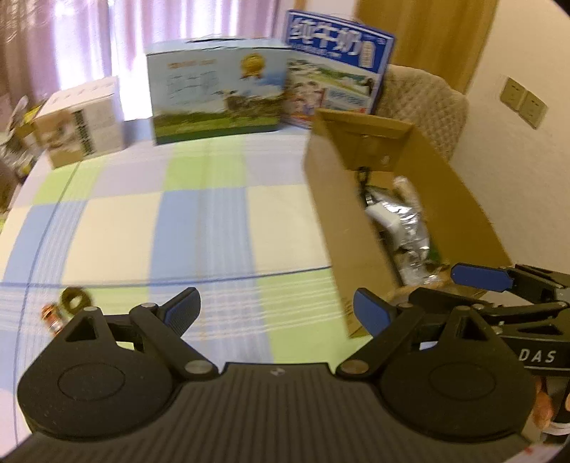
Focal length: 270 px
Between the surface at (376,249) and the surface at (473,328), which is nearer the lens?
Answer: The surface at (473,328).
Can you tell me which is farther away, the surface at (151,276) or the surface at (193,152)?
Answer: The surface at (193,152).
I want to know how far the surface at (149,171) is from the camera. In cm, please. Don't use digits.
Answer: Forty-five centimetres.
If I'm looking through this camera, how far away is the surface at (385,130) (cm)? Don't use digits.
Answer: Forty-five centimetres.
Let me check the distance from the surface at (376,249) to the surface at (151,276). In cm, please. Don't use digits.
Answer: Twenty-eight centimetres.
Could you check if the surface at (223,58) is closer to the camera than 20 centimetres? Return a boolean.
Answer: False
